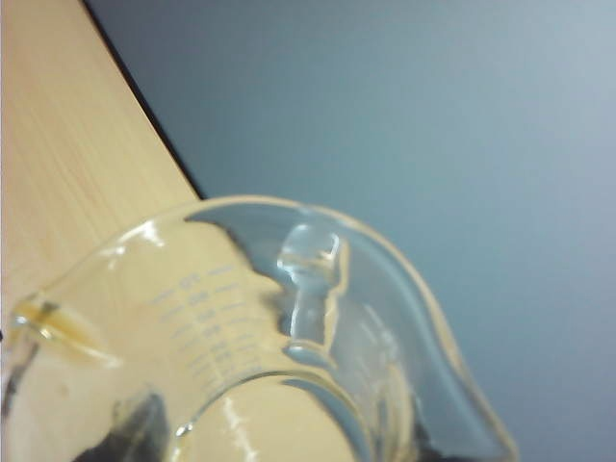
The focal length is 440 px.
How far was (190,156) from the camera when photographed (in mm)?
702

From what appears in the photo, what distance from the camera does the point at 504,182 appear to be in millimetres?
567

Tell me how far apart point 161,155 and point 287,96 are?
222 millimetres

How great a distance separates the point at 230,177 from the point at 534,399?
523 millimetres

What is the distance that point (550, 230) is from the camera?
1.803ft

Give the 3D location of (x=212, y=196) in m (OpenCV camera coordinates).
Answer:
(-0.159, -0.052, 0.689)

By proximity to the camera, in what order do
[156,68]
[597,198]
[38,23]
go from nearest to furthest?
[597,198], [38,23], [156,68]

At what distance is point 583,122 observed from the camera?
533 mm

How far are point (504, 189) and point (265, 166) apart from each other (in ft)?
1.09

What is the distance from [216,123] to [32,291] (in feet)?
1.23

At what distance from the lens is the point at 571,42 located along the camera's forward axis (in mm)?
540

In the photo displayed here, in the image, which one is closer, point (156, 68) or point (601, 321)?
point (601, 321)

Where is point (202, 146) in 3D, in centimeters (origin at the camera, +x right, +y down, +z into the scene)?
(-17.5, -13.1, 69.1)

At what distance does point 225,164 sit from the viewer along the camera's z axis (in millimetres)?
676

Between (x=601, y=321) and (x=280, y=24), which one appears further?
(x=280, y=24)

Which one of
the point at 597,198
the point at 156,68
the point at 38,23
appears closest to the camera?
the point at 597,198

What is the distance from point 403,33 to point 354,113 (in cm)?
12.0

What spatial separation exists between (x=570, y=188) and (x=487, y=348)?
0.756 ft

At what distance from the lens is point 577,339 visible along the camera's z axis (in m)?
0.55

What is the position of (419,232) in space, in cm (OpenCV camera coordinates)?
(14.5, 0.4, 60.1)

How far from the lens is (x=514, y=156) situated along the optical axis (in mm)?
563

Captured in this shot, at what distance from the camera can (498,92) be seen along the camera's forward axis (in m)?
0.56

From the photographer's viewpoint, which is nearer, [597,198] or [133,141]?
[597,198]
